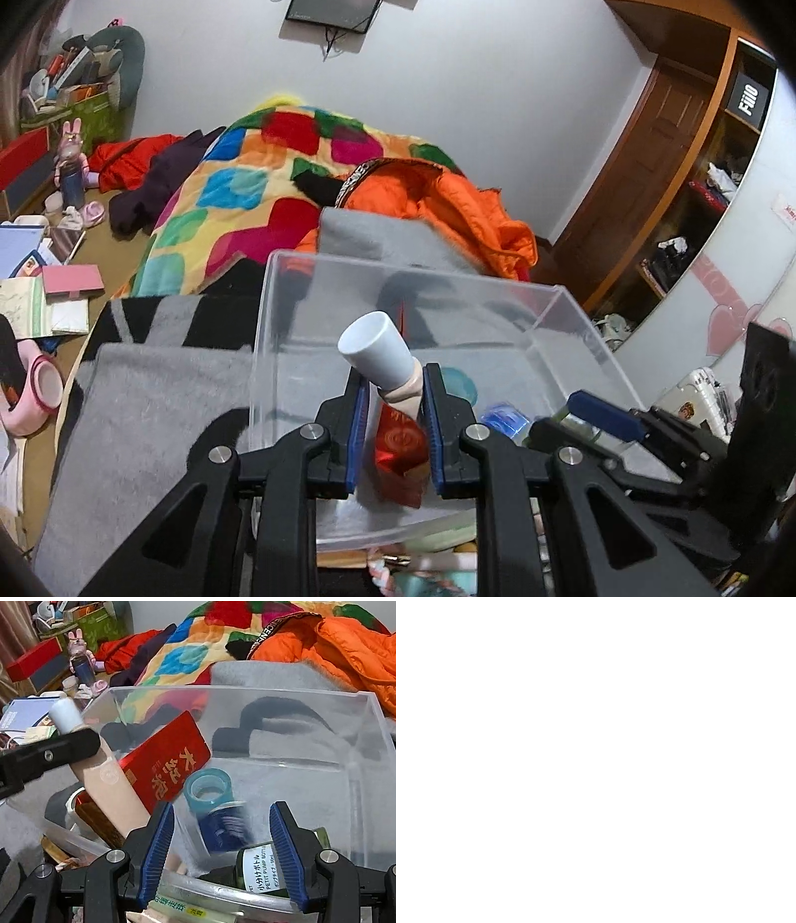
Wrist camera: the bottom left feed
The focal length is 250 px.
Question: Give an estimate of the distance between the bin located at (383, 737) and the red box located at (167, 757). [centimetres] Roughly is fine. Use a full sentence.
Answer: The red box located at (167, 757) lies at a distance from the bin located at (383, 737) of about 16 centimetres.

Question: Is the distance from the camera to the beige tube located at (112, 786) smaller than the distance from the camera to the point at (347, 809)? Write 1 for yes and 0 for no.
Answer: 1

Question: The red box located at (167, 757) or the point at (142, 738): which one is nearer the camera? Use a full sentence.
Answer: Out of the red box located at (167, 757) and the point at (142, 738), closest to the camera is the red box located at (167, 757).

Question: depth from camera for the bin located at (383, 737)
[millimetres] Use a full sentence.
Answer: From the lens, the bin located at (383, 737) is about 124 millimetres away.

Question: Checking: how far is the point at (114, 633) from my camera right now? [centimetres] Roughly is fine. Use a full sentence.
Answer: Relative to the camera, the point at (114, 633) sits at a depth of 158 centimetres.

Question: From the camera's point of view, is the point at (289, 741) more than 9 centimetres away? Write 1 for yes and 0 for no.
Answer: 1

